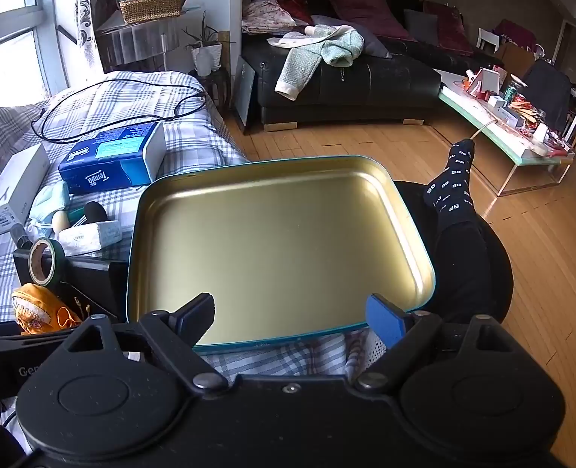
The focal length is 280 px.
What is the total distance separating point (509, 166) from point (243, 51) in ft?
5.04

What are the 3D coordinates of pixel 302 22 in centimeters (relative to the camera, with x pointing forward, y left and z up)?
(114.7, -7.0, 108.3)

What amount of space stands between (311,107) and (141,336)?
122.9 cm

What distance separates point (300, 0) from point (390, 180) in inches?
58.41

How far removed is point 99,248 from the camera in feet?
0.77

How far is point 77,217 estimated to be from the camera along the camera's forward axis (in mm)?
294

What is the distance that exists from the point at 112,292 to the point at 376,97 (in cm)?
130.7

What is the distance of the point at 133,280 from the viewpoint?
241mm

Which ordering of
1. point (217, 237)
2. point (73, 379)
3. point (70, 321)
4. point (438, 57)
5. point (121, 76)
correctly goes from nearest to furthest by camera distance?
point (73, 379)
point (70, 321)
point (217, 237)
point (121, 76)
point (438, 57)

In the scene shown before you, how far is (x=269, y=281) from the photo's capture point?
0.28 m

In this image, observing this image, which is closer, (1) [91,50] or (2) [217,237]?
(2) [217,237]

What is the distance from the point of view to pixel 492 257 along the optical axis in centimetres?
44.1

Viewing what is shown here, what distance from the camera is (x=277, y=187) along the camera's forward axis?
0.34m

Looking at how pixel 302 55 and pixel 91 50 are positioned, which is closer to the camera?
pixel 91 50

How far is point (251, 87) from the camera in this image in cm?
102.3

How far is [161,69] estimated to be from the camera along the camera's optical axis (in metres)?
0.87

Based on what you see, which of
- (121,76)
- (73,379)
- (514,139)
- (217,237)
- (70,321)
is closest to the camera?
(73,379)

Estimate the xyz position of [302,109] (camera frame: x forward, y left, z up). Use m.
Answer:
(1.140, -0.061, 0.539)

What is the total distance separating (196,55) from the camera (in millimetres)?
983

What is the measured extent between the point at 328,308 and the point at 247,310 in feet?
0.25

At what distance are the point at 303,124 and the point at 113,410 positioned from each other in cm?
135.0

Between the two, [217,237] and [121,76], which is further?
[121,76]

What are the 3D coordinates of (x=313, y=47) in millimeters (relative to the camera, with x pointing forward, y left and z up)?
(964, -102, 757)
